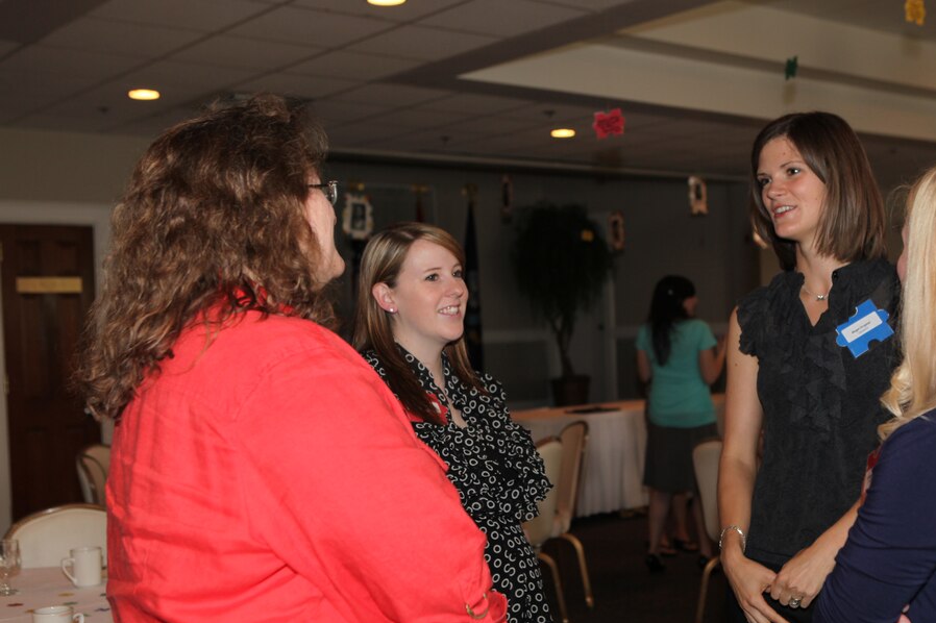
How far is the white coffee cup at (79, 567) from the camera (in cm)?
284.4
